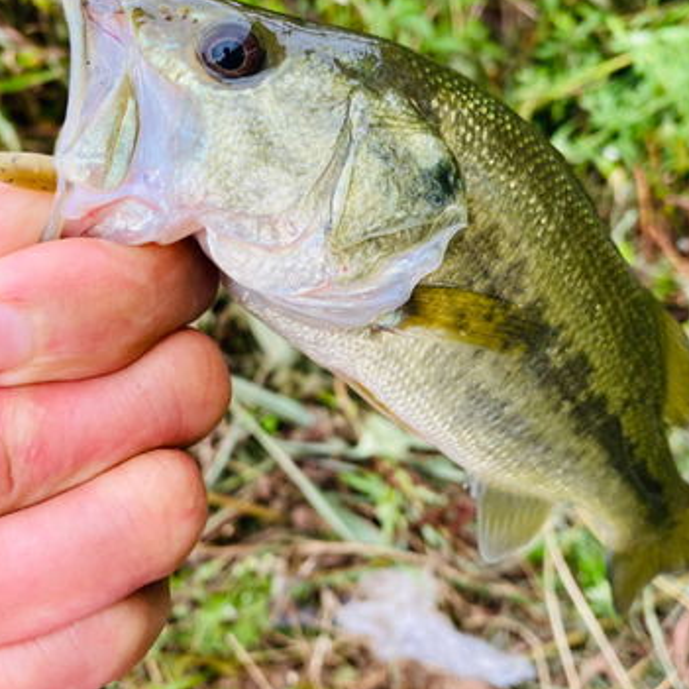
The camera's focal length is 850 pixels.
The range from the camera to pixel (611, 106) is 15.6 inches.
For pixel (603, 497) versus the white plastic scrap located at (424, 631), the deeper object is the white plastic scrap located at (424, 631).
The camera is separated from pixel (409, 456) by 15.7 inches.
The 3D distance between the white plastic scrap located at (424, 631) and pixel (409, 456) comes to 3.2 inches.
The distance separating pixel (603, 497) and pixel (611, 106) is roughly 8.4 inches.
